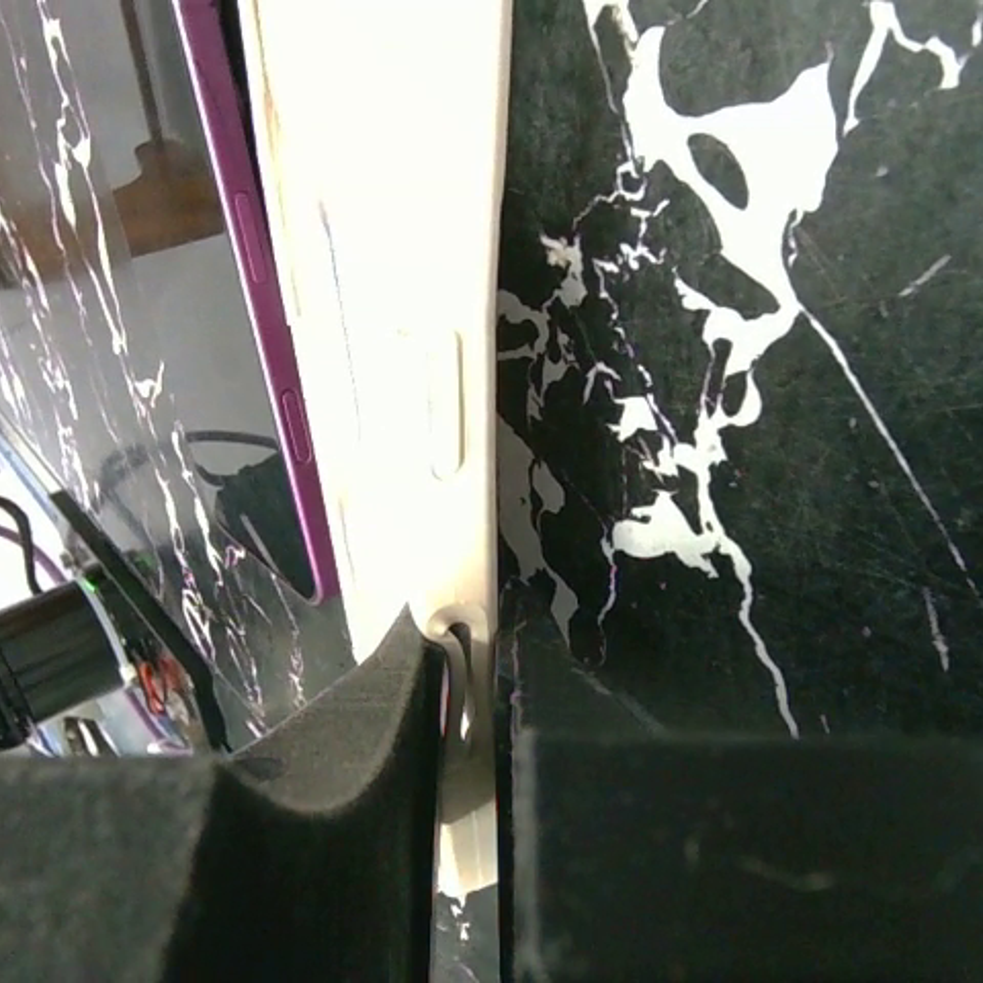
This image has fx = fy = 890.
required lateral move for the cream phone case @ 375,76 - left
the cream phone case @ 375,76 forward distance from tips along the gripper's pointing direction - 4.5 cm
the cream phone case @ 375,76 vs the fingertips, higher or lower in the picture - higher
